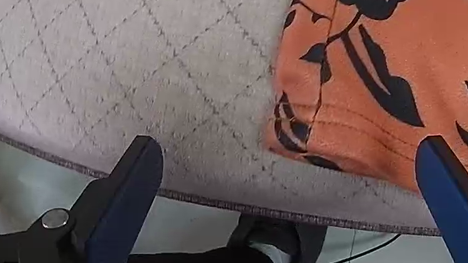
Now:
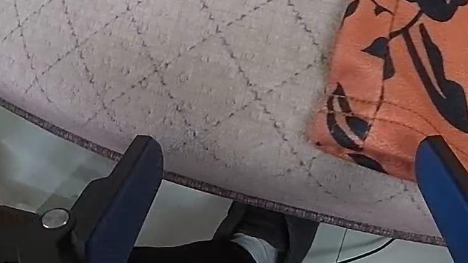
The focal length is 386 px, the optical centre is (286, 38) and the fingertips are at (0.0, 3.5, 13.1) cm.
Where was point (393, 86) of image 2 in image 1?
[330, 89]
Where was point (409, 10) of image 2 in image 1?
[347, 14]
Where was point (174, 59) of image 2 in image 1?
[140, 84]
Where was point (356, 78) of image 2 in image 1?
[296, 85]
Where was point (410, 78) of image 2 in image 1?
[349, 80]
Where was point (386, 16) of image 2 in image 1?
[324, 22]
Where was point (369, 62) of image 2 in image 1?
[306, 68]
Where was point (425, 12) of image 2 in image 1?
[363, 13]
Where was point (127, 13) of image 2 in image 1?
[96, 47]
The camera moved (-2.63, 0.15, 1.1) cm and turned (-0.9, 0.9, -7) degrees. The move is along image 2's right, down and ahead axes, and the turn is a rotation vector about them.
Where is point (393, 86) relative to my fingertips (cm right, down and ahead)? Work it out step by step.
Same point in image 1: (330, 89)
Lens distortion: small
With the camera's turn undone = (330, 89) rotated by (0.9, -0.9, 7) degrees = (318, 87)
Shift in x = 318 - 393 = -75 px
Pixels from centre = 318 - 286 = 32 px
Depth = (focal length * move right - pixels from centre * move ahead) / shift = (386 * (-2.63) - 32 * 1.1) / (-75) = (-1015.18 - 35.2) / (-75) = -1050.38 / (-75) = 14.0 cm
Right of the camera = (x - centre x) * depth / focal length = (393 - 286) * 14.0 / 386 = 3.9 cm
Down from the camera = (y - centre y) * depth / focal length = (86 - 38) * 14.0 / 386 = 1.7 cm
From the fingertips = (right, down, depth) - fingertips = (3.9, 1.7, 14.0) - (0.0, 3.5, 13.1) = (3.9, -1.8, 0.9) cm
Would closing now pinch that exact spot? maybe
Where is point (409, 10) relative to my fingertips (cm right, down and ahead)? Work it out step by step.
Same point in image 1: (347, 14)
Lens distortion: small
With the camera's turn undone = (347, 14) rotated by (0.9, -0.9, 7) degrees = (344, 15)
Shift in x = 344 - 409 = -65 px
Pixels from centre = 344 - 286 = 58 px
Depth = (focal length * move right - pixels from centre * move ahead) / shift = (386 * (-2.63) - 58 * 1.1) / (-65) = (-1015.18 - 63.8) / (-65) = -1078.98 / (-65) = 16.6 cm
Right of the camera ~ 5.5 cm
Down from the camera ~ -1.2 cm
From the fingertips = (right, down, depth) - fingertips = (5.5, -1.2, 16.6) - (0.0, 3.5, 13.1) = (5.5, -4.7, 3.5) cm
Would closing now pinch that exact spot? no
